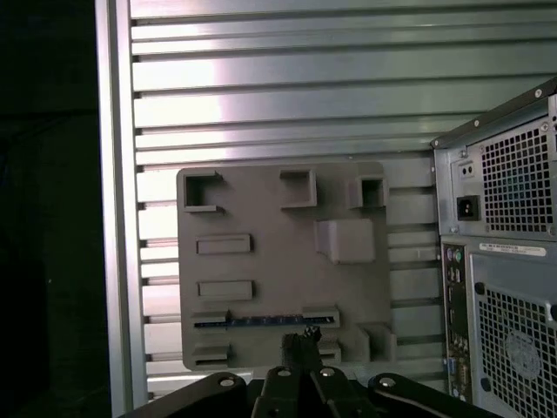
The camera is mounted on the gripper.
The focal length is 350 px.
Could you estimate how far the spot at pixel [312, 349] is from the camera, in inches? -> It's about 5.9in away.
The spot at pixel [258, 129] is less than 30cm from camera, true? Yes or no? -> No
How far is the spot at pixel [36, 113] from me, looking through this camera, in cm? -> Approximately 115.7cm.
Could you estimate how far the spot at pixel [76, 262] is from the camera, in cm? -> Its depth is about 114.2cm.
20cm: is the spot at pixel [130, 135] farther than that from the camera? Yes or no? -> Yes
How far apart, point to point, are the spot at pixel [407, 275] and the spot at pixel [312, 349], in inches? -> ~9.9in
